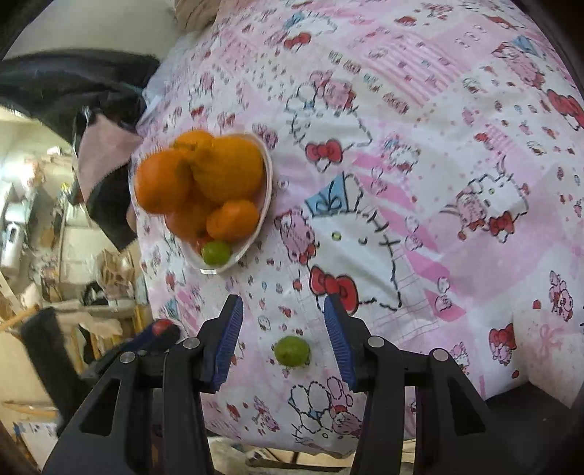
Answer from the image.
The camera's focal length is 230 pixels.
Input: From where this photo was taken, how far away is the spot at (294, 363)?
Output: 19.2cm
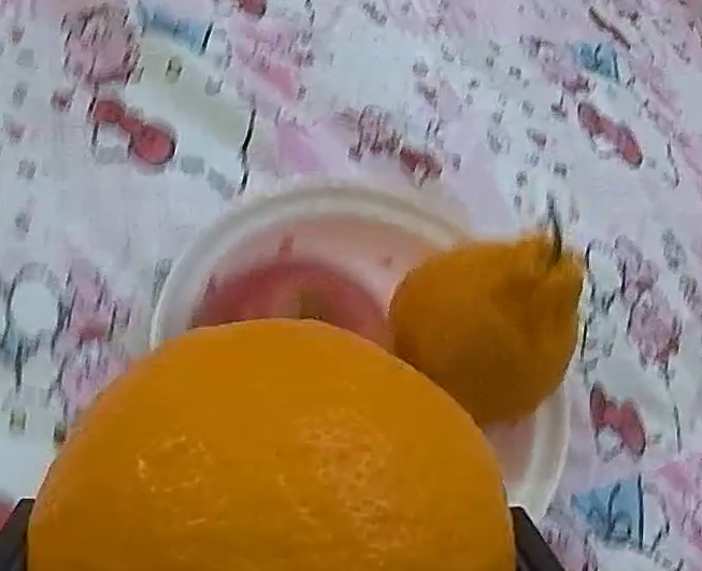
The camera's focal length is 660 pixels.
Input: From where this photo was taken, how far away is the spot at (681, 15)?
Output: 62.4cm
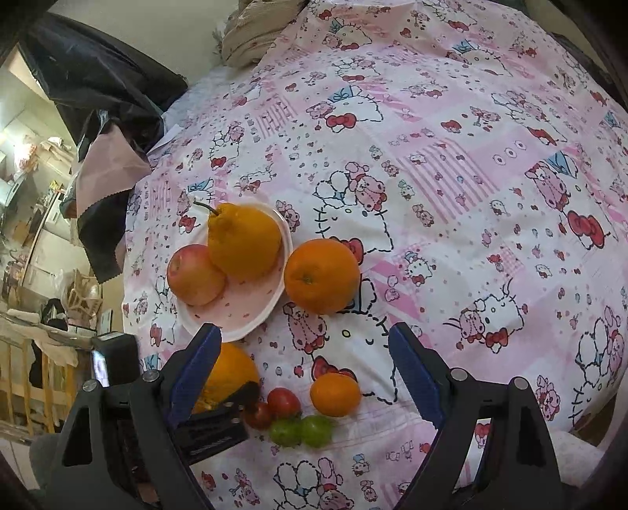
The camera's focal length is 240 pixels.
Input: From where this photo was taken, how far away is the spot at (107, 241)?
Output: 47.8cm
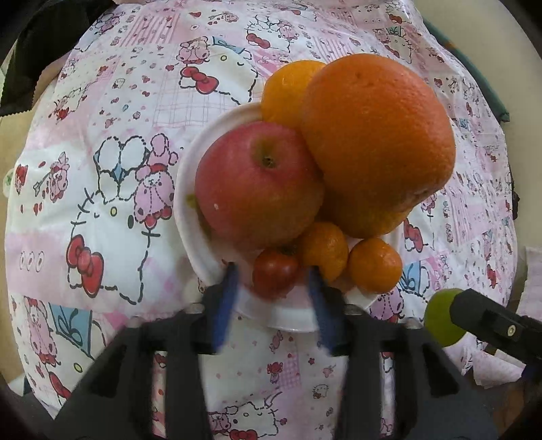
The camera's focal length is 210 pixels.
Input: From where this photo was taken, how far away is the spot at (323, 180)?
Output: 11.4cm
